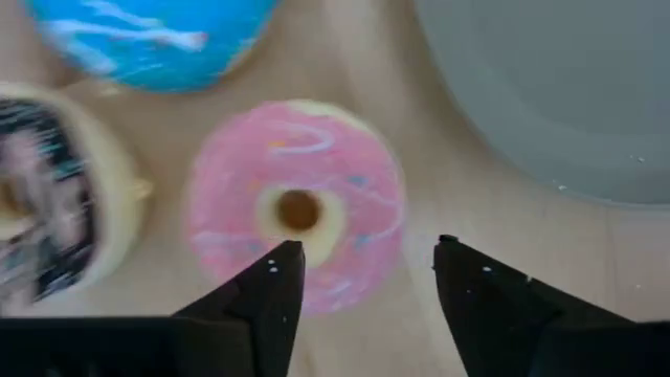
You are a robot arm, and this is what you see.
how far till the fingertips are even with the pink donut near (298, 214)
3.8 cm
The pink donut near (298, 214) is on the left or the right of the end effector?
left
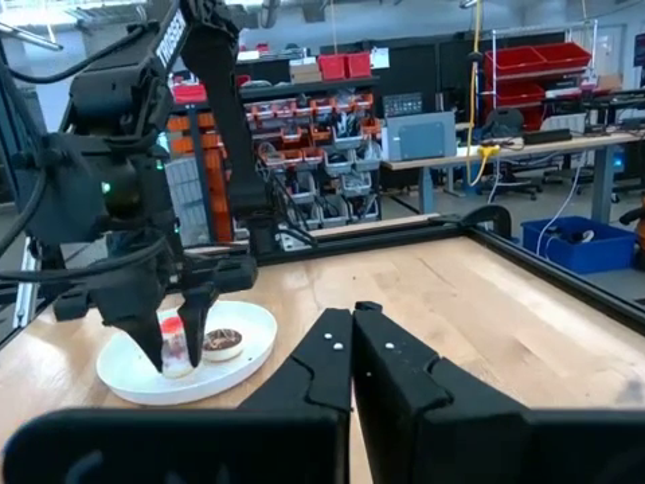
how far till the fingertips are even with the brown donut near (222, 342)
30.7 cm
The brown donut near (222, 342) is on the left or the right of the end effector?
left
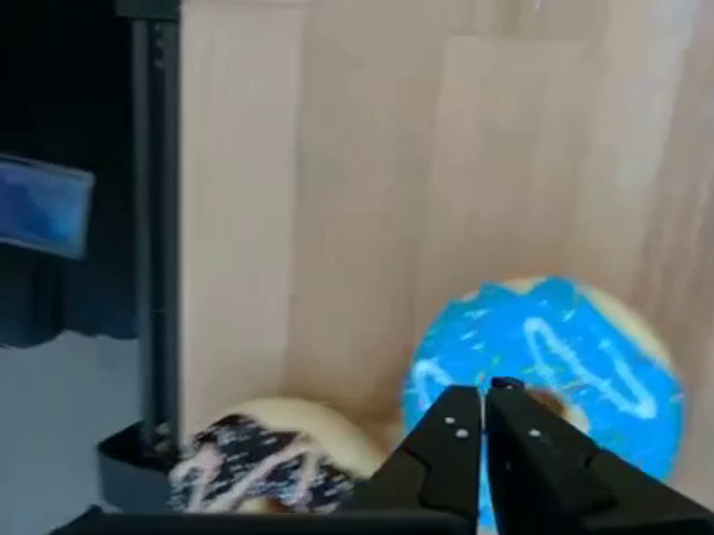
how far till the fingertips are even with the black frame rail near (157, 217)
10.6 cm
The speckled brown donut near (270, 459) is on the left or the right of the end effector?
left
